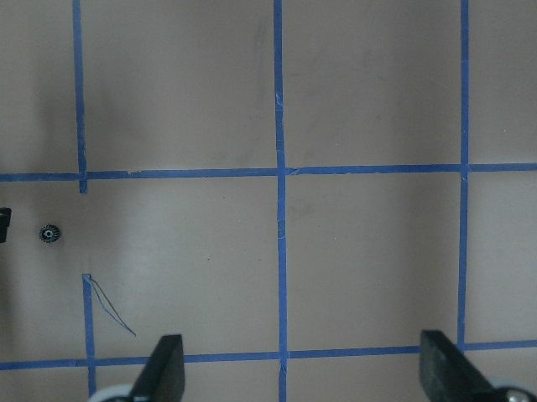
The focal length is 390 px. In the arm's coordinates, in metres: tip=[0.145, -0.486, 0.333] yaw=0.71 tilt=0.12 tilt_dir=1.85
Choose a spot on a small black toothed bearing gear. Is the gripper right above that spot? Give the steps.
Small black toothed bearing gear: pixel (49, 234)
Where the gripper would land: (267, 246)
Gap right in the picture: about -0.270 m
Gap up in the picture: about 0.023 m
Picture right, in the arm's axes = (cos(yaw), sin(yaw)) = (cos(0.71), sin(0.71)) = (0.758, 0.652)
Picture up, in the arm's axes = (-sin(yaw), cos(yaw)) = (-0.652, 0.758)
Move = gap right * picture right + gap up * picture up = -0.270 * (0.758, 0.652) + 0.023 * (-0.652, 0.758) = (-0.220, -0.159) m
Target = tip + move = (0.145, -0.486) + (-0.220, -0.159) = (-0.075, -0.645) m
Distance to move = sqrt((-0.220)^2 + (-0.159)^2) = 0.271 m
Lined up (within 0.02 m)? 0.271 >= 0.02, so no
